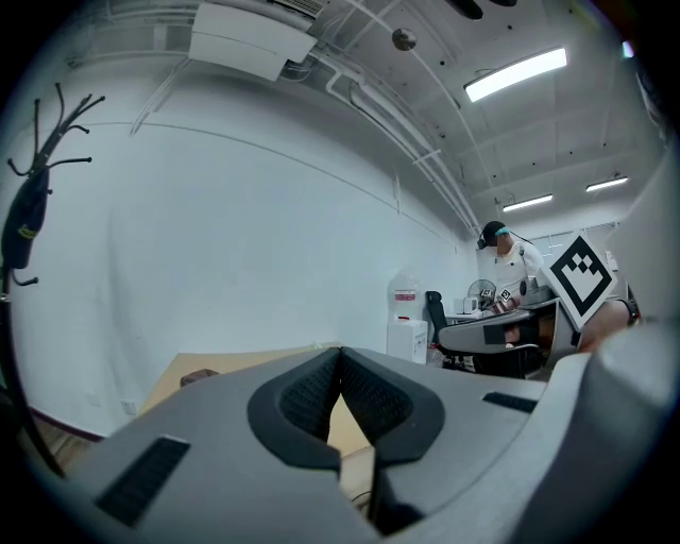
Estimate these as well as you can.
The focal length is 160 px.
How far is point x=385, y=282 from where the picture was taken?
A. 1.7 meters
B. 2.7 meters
A
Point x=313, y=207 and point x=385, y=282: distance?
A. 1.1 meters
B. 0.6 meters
A
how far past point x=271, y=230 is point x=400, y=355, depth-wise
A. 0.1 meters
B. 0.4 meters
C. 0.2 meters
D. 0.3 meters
B
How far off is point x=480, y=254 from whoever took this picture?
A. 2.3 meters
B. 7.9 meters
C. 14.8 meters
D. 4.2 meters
D
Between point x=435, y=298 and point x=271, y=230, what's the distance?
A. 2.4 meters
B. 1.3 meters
A
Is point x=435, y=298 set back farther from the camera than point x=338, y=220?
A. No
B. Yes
B
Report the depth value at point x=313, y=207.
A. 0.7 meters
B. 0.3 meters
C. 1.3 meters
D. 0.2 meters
C
